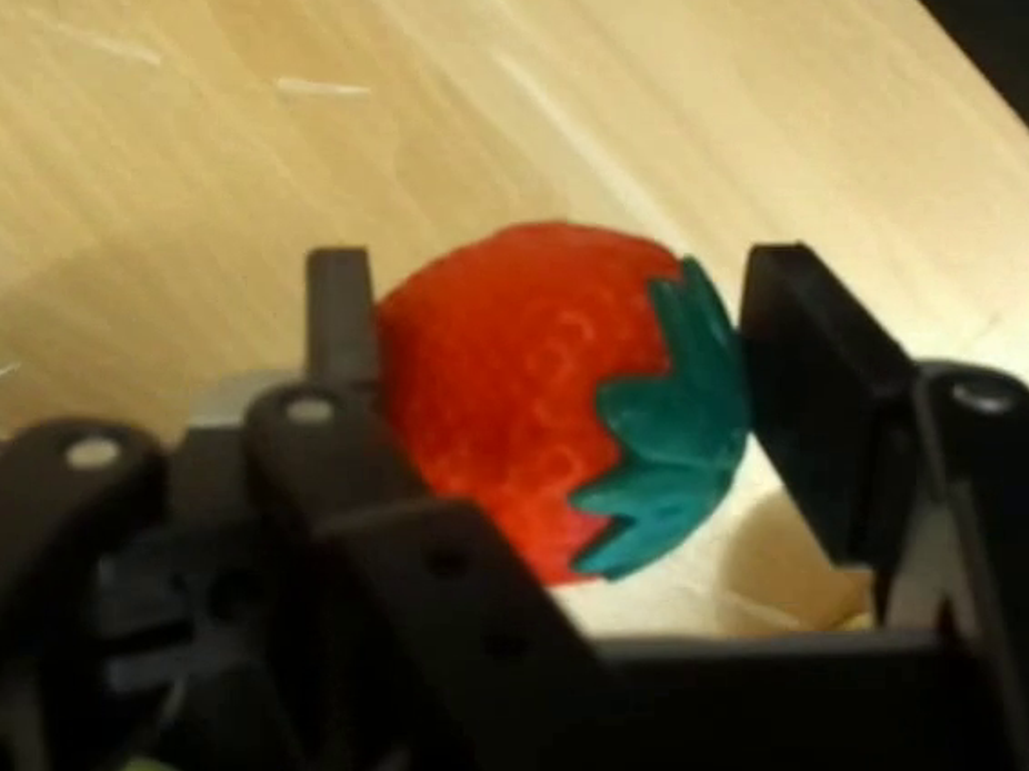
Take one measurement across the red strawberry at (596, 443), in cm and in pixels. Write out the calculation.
Actual size ≈ 4.2 cm
Endpoints: (492, 235), (655, 560)
Size in the image = √((655 - 492)² + (560 - 235)²) = 364 px
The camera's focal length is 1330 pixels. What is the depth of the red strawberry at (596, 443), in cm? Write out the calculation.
Depth = focal length · actual size / size in the image = 1330 · 4.2 / 364 = 15.3 cm
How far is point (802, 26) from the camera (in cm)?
26.3
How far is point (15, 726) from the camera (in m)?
0.097
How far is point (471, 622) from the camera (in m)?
0.086
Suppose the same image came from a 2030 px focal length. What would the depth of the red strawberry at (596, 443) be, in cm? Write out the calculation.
Depth = focal length · actual size / size in the image = 2030 · 4.2 / 364 = 23.4 cm
